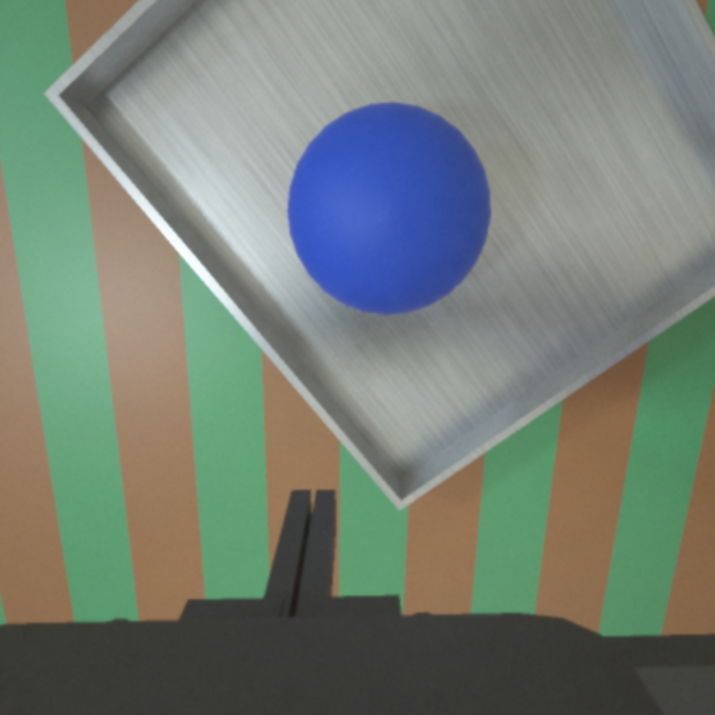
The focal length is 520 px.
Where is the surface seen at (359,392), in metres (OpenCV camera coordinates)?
(0.001, 0.013, 0.191)

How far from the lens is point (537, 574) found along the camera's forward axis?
0.21 metres

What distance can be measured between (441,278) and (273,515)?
0.12m

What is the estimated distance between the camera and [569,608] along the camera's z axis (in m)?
0.22

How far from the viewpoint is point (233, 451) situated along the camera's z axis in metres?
0.20

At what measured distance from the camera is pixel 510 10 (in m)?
0.16

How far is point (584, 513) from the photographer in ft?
0.68

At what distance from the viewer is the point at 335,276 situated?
0.13 m

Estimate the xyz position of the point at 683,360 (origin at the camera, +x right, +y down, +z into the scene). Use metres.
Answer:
(0.121, 0.002, 0.190)

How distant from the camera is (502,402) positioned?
19.1 centimetres

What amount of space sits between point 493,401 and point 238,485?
10.5cm

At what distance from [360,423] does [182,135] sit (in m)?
0.12

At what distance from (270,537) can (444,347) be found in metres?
0.10

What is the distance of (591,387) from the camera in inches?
7.58
